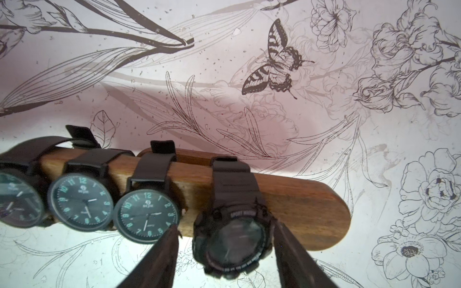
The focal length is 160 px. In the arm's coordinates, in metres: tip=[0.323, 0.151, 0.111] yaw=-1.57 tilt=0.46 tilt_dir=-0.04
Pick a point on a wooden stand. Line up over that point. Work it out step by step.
Wooden stand: at (303, 202)
Spot straight below the gripper: (227, 233)
Offset right in the image ≈ 0.050 m
Offset up in the image ≈ 0.013 m
Image right, in the arm's axes = (cos(yaw), sin(yaw)) = (cos(-1.57), sin(-1.57)) = (0.001, -1.000)
Image up, in the arm's axes = (-sin(yaw), cos(yaw)) = (1.000, 0.001)
Move = offset right * image right + offset up * image up = 0.050 * (0.001, -1.000) + 0.013 * (1.000, 0.001) = (0.013, -0.050) m
Goal = tip + move = (0.323, 0.151) + (0.013, -0.050) = (0.336, 0.101) m
Distance to move = sqrt(0.013^2 + (-0.050)^2) = 0.052 m
Lined up already (within 0.02 m)? 0.052 >= 0.02, so no
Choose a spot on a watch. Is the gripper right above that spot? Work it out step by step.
Watch: at (148, 208)
Spot straight below the gripper: (227, 233)
Offset right in the image ≈ -0.050 m
Offset up in the image ≈ 0.011 m
Image right, in the arm's axes = (cos(yaw), sin(yaw)) = (cos(-1.57), sin(-1.57)) = (0.001, -1.000)
Image up, in the arm's axes = (-sin(yaw), cos(yaw)) = (1.000, 0.001)
Move = offset right * image right + offset up * image up = -0.050 * (0.001, -1.000) + 0.011 * (1.000, 0.001) = (0.011, 0.050) m
Goal = tip + move = (0.323, 0.151) + (0.011, 0.050) = (0.334, 0.201) m
Distance to move = sqrt(0.011^2 + 0.050^2) = 0.051 m
Lined up (within 0.02 m)? 0.051 >= 0.02, so no
